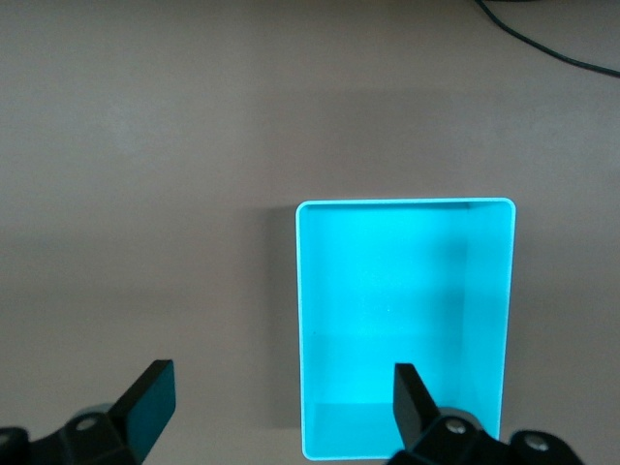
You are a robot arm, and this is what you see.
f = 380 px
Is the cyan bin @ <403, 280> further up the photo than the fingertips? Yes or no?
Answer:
Yes
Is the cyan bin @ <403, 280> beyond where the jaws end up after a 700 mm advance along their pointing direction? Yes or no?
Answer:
No
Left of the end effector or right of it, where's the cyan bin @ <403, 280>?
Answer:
right
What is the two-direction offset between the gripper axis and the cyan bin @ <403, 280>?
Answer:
Right 141 mm and down 47 mm
